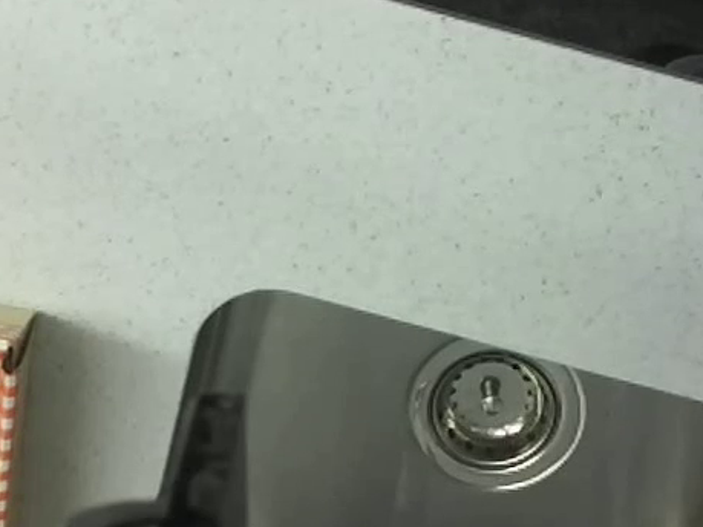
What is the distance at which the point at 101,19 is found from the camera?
533 millimetres

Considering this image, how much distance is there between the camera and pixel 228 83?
53.8cm

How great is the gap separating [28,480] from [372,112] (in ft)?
0.92

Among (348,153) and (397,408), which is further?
(397,408)

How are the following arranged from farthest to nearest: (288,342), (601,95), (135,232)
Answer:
(288,342) > (135,232) > (601,95)

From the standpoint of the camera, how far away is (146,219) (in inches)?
22.14

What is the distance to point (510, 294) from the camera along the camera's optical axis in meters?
0.56

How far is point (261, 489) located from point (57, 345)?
9.37 inches

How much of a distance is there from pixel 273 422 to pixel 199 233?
0.23 m

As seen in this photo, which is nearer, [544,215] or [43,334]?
[544,215]

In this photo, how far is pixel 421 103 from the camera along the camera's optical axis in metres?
0.53

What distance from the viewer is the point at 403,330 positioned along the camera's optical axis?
28.92 inches

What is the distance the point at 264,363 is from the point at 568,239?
0.858 feet

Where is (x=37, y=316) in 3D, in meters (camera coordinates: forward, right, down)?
(0.583, -0.164, 0.028)

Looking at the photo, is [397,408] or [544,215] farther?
[397,408]

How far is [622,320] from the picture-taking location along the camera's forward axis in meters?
0.56

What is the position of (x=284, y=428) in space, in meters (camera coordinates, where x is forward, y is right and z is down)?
(0.759, -0.046, 0.112)

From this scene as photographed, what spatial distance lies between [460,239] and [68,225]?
0.20 m

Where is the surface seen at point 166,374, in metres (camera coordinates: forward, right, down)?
(0.589, -0.098, 0.059)

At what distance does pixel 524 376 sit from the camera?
75.3 cm

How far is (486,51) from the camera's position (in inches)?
20.64

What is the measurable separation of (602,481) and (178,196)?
0.38 metres

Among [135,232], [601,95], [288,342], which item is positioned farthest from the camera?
[288,342]
